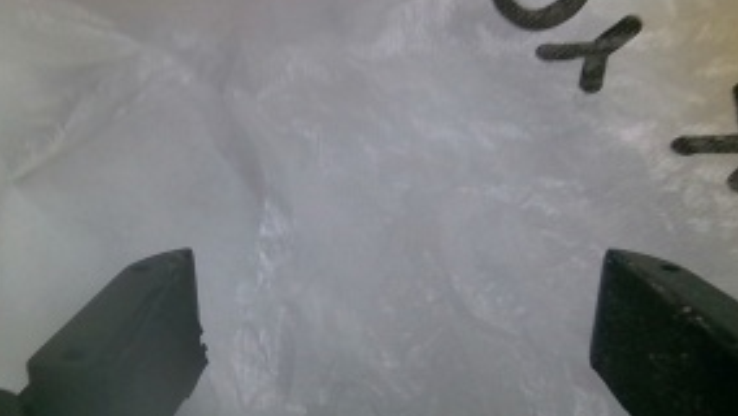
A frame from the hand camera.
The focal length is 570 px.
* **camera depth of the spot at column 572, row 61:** 7 inches
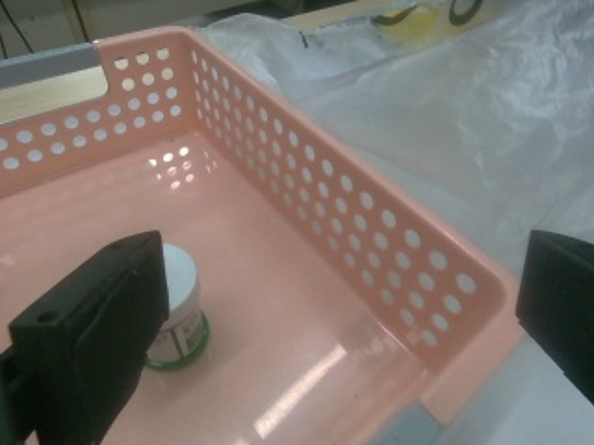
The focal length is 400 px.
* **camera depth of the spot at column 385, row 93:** 15 inches
